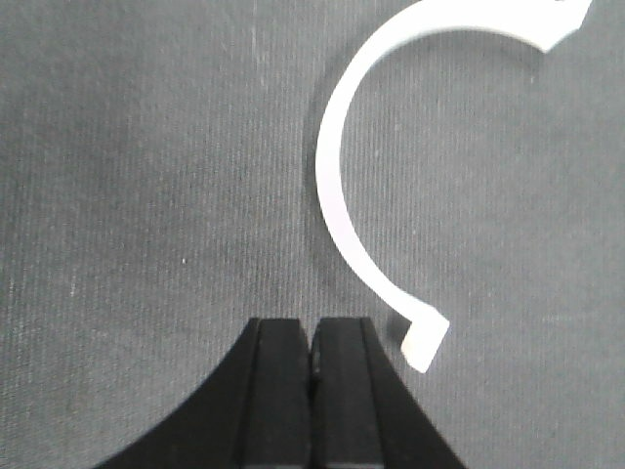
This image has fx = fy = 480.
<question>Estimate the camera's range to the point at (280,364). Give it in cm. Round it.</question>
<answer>9</answer>
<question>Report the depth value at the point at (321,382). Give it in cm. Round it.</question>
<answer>8</answer>
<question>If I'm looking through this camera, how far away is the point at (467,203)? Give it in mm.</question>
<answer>233</answer>
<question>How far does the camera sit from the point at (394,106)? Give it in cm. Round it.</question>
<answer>23</answer>
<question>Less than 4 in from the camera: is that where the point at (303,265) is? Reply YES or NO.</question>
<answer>NO</answer>
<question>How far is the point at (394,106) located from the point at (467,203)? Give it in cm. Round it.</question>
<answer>6</answer>
